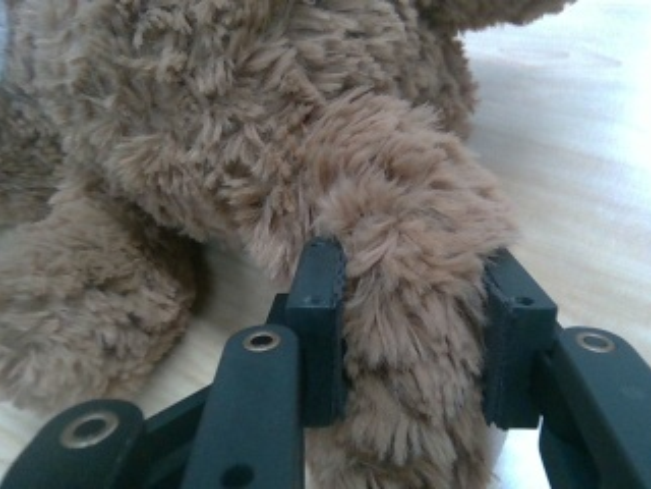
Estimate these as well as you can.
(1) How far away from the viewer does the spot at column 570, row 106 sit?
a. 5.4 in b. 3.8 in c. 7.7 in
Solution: c
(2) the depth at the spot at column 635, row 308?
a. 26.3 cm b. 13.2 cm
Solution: b
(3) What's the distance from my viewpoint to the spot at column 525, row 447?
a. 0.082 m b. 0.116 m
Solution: b
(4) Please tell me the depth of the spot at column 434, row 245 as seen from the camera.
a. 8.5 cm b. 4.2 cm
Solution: a
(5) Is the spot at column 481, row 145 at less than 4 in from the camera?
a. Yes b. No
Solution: b
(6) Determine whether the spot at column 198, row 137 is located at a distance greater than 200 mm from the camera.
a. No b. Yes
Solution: a
